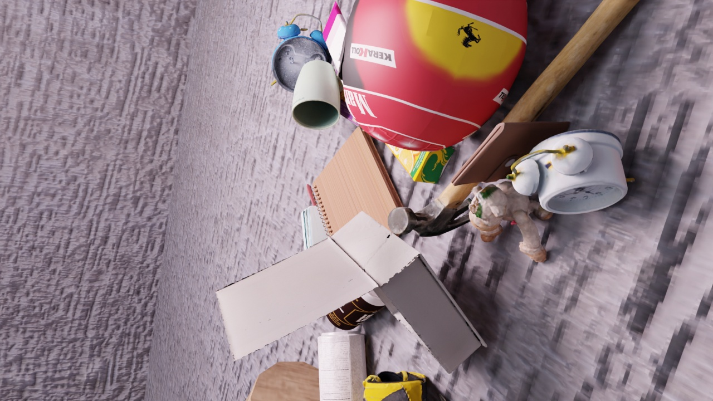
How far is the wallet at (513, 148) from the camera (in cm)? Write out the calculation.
Opposite edges: (452, 183), (569, 123)
Actual size ≈ 13.7 cm
Size in pixels = sqrt((569 - 452)^2 + (183 - 123)^2) = 131 px
Focal length ≈ 510 px
Distance from the camera = focal length * actual size / size in pixels = 510 * 13.7 / 131 = 53.3 cm
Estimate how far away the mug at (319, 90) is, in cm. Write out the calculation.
Opposite edges: (316, 59), (316, 129)
Actual size ≈ 12.6 cm
Size in pixels = 129 - 59 = 70 px
Distance from the camera = focal length * actual size / size in pixels = 510 * 12.6 / 70 = 91.8 cm
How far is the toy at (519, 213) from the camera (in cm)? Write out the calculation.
Opposite edges: (474, 187), (550, 218)
Actual size ≈ 8.8 cm
Size in pixels = sqrt((550 - 474)^2 + (218 - 187)^2) = 82 px
Distance from the camera = focal length * actual size / size in pixels = 510 * 8.8 / 82 = 54.7 cm
